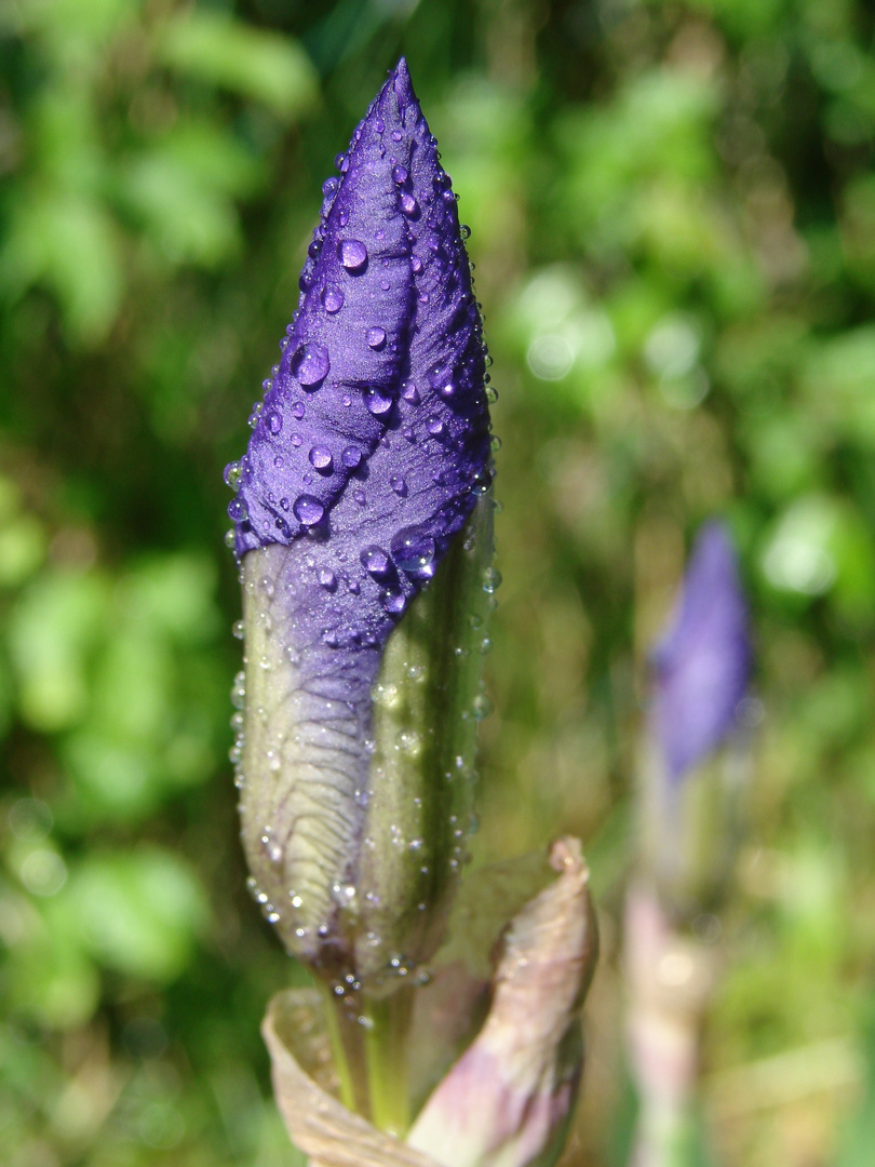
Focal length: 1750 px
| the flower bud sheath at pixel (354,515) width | 0.016 meters |
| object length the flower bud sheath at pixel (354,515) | 0.064 meters |
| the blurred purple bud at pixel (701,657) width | 0.013 meters |
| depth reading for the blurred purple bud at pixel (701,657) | 0.230 meters |
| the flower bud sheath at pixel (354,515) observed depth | 0.126 meters |
